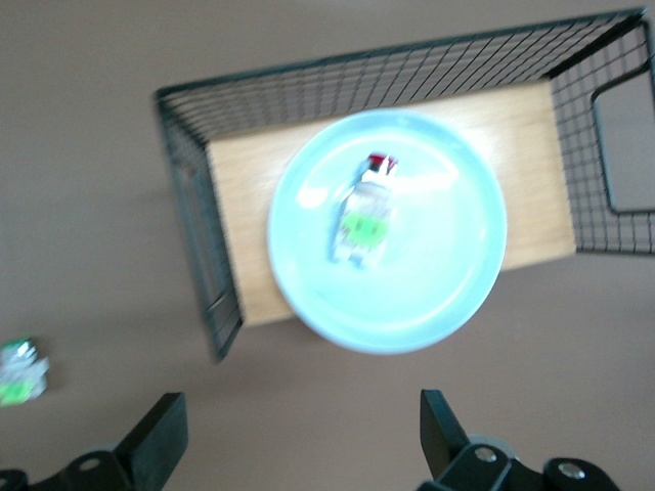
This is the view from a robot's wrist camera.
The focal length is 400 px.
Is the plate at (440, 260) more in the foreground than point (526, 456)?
Yes
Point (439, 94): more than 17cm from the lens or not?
Yes
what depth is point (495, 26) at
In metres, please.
Around 0.482m
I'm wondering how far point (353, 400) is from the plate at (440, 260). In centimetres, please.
Around 25.6cm
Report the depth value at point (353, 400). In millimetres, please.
Around 491mm
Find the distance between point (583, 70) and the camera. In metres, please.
Around 0.483m
